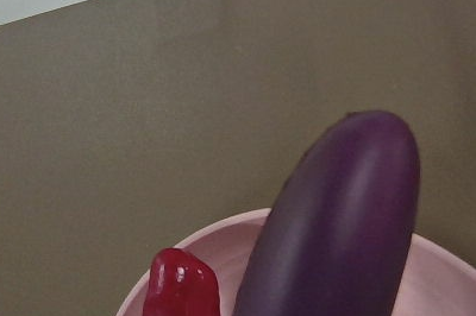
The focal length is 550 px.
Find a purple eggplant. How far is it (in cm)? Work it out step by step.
Position in the image: (329, 256)
Edge pixels: (260, 236), (401, 275)
Span in the image = √((401 − 260)² + (275 − 236)²) = 146 px
True span ≈ 3.5 cm
Depth = focal length × true span / span in the image = 550 × 3.5 / 146 = 13.2 cm
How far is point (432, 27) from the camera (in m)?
0.227
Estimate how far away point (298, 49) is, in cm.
25.2
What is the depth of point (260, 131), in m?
0.254
